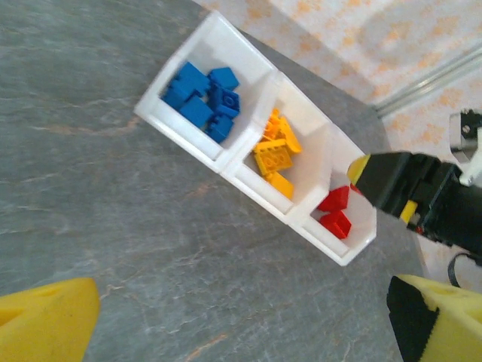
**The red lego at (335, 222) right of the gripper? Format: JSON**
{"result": true}

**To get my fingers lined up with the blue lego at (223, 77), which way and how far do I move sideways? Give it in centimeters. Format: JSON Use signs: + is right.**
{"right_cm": -2.7}

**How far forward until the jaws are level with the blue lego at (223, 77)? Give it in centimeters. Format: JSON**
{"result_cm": 37.1}

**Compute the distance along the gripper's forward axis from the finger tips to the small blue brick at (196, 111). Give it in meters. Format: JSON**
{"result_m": 0.298}

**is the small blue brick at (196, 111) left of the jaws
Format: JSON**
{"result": true}

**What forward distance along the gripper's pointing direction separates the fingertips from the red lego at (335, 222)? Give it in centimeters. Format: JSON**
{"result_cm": 30.6}

